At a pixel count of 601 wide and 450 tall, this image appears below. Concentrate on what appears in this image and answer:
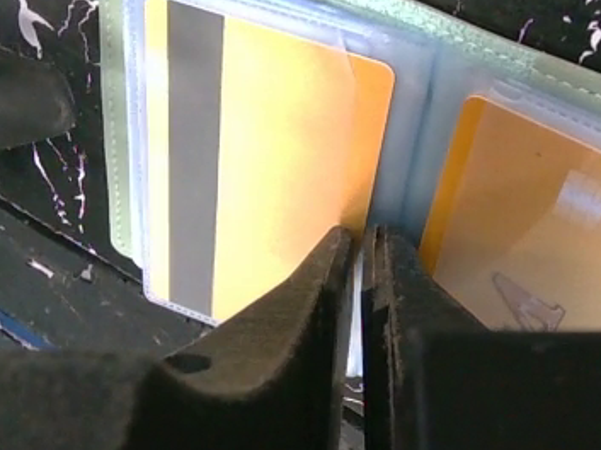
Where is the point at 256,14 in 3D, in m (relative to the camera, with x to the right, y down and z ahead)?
(-0.009, -0.043, 0.137)

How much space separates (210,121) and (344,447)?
11.5 centimetres

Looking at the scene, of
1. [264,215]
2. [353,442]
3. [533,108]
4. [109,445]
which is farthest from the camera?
[353,442]

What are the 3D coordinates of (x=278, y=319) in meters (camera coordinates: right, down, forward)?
(-0.003, 0.012, 0.091)

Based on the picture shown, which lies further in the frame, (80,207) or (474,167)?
(80,207)

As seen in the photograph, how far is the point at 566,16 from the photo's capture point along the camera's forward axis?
10.6cm

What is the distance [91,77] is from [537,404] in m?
0.17

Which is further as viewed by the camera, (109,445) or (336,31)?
(336,31)

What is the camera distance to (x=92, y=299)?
0.26m

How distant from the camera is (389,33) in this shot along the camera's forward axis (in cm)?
12.3

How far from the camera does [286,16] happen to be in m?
0.13

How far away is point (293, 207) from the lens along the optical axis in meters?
0.15

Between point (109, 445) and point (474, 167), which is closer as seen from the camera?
point (109, 445)

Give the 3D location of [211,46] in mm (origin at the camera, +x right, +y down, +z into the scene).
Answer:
(-19, -39, 148)

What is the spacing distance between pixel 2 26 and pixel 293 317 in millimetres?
148

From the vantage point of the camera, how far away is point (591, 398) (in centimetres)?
3.1

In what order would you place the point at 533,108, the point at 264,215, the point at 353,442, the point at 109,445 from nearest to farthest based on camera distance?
the point at 109,445, the point at 533,108, the point at 264,215, the point at 353,442

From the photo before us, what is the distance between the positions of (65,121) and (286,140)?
50mm

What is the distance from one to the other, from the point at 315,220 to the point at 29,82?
0.07 metres

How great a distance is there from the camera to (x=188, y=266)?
187 millimetres

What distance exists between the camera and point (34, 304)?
0.28 m

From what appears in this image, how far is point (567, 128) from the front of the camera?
0.11 meters
